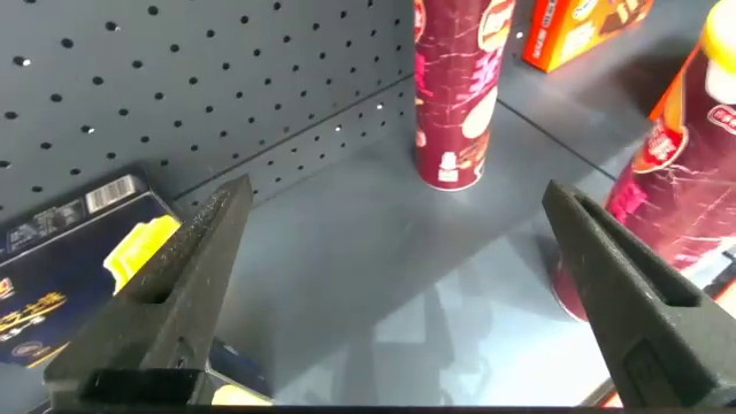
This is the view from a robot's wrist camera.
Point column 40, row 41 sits 20.0 cm from the camera.
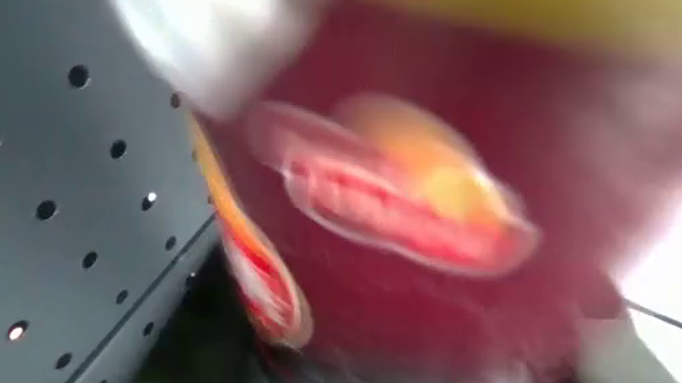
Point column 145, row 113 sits 12.4 cm from the camera.
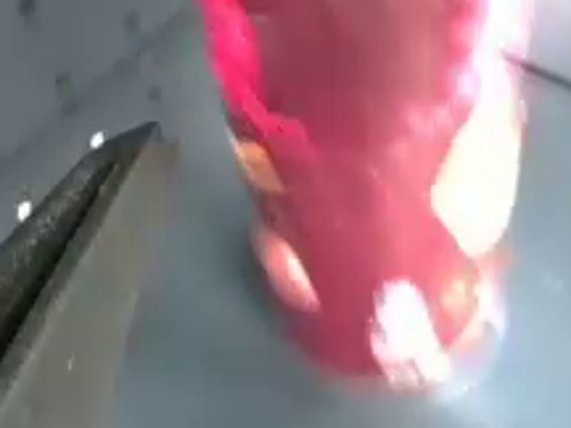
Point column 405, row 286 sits 18.9 cm from the camera.
